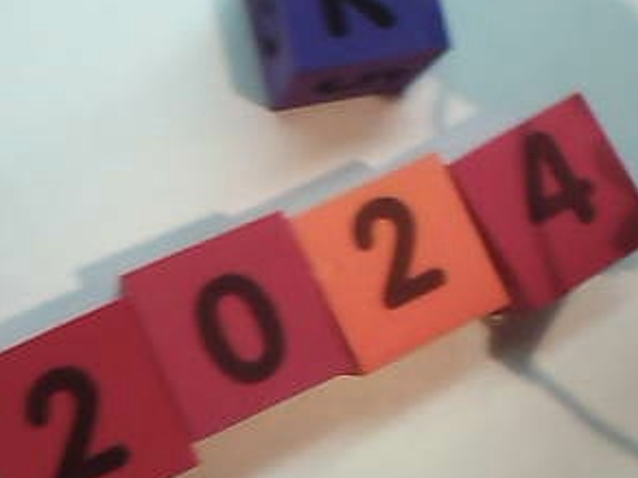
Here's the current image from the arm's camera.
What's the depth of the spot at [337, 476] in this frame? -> About 33.1 centimetres.
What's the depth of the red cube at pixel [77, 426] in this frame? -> About 26.7 centimetres.
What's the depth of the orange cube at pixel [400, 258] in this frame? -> About 29.1 centimetres.
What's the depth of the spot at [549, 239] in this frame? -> About 30.1 centimetres.
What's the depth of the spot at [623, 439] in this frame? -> About 35.3 centimetres.
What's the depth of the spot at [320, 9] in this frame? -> About 29.3 centimetres.
